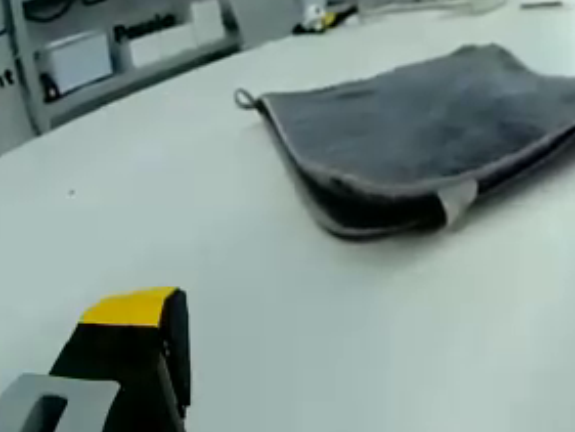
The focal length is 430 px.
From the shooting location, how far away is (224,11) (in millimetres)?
2593

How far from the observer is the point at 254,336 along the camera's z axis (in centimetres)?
23.2

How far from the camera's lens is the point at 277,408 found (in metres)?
0.187

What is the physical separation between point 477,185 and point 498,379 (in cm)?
14.2

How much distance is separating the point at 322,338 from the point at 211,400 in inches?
2.60

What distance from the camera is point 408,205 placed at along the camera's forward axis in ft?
0.926

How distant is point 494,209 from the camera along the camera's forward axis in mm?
259

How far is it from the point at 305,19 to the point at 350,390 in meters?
1.375

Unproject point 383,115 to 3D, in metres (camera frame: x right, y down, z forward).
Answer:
(0.100, -0.105, 0.438)

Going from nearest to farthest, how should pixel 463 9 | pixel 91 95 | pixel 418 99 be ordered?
pixel 418 99, pixel 463 9, pixel 91 95

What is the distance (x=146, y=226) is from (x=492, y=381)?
12.35 inches

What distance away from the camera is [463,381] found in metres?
0.166

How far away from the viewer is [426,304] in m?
0.214

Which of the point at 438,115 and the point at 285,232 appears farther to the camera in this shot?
the point at 438,115

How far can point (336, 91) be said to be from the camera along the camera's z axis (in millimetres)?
542

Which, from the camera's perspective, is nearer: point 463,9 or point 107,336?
point 107,336

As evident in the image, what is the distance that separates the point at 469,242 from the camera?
0.241m

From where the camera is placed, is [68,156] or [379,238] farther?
[68,156]

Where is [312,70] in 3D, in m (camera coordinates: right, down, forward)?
(0.041, -0.272, 0.792)

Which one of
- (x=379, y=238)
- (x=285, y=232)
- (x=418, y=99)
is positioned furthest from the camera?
(x=418, y=99)

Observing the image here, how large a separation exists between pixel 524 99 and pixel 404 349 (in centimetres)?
29.3

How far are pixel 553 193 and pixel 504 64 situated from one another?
0.285m

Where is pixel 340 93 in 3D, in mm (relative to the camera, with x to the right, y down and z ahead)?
(66, -155, 533)
